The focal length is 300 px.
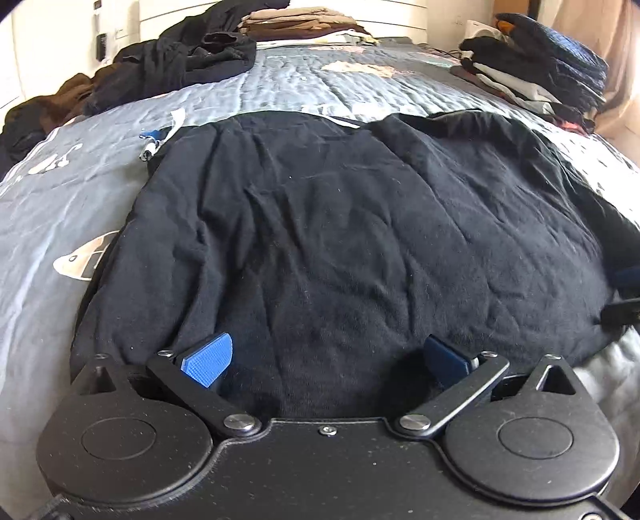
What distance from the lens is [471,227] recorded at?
20.5 cm

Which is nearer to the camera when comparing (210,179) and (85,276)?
(85,276)

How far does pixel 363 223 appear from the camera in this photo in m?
0.202

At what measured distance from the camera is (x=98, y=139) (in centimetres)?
36.3

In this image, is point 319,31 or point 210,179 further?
point 319,31

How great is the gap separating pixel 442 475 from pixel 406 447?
11 mm

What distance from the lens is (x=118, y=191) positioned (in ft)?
0.804

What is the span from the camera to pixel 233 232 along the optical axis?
0.625 ft

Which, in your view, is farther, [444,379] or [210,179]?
[210,179]

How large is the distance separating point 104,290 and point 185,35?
1.469 metres

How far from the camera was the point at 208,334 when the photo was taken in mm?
135

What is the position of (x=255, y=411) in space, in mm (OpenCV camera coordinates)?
(-31, 63, 114)

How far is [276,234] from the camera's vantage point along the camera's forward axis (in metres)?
0.191

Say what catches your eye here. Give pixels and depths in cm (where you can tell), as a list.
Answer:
- grey bedspread (60, 208)
- black garment (340, 223): 20.1 cm

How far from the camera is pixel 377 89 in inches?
20.28

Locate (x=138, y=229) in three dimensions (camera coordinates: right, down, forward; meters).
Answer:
(-0.122, -0.022, 0.166)

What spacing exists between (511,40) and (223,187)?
90.3cm

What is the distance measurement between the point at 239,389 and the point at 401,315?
0.088m
